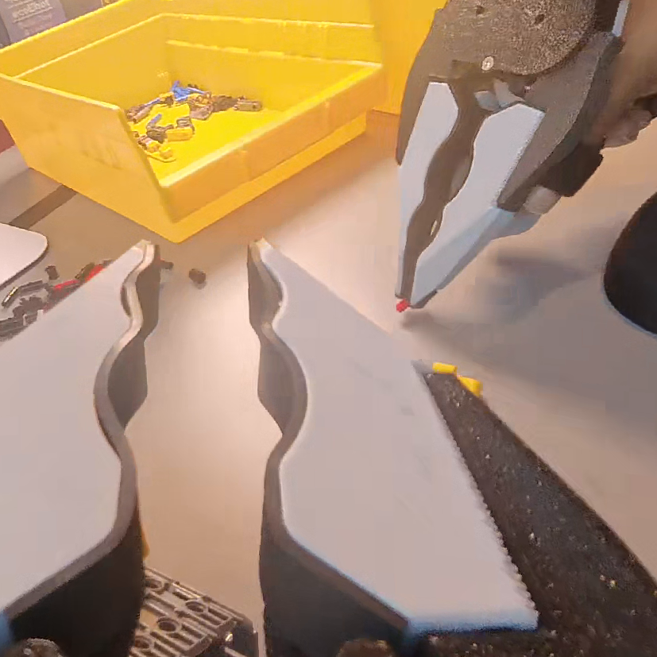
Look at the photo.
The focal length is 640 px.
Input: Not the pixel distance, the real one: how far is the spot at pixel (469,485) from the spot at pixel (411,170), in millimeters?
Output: roughly 255 millimeters
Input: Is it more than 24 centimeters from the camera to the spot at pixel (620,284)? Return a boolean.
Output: true
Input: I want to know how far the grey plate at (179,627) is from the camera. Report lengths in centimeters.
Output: roughly 16.5 centimeters
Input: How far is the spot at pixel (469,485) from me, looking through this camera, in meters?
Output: roughly 0.083 meters
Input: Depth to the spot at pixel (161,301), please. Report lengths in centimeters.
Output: roughly 37.3 centimeters
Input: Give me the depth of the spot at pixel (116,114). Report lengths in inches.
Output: roughly 13.6 inches
